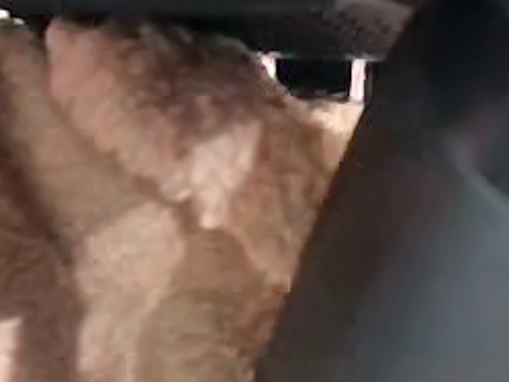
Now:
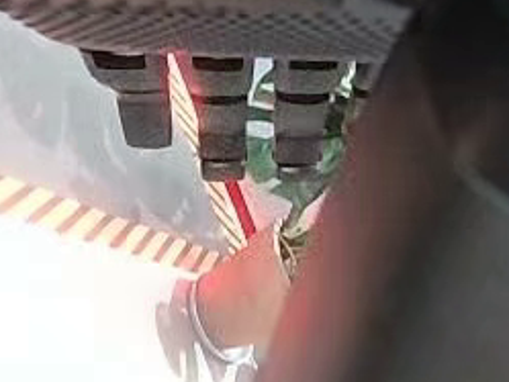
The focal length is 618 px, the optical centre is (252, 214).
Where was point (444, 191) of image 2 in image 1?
on the gripper
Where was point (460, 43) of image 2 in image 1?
on the gripper
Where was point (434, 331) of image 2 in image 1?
on the gripper
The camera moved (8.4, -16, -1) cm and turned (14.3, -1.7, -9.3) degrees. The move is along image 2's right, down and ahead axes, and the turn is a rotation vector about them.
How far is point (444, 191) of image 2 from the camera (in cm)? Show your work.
In image 1: it moves with the camera, so can't triangulate
Depth ≈ 4.9 cm
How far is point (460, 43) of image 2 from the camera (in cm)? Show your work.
In image 1: it moves with the camera, so can't triangulate
Depth ≈ 5.0 cm
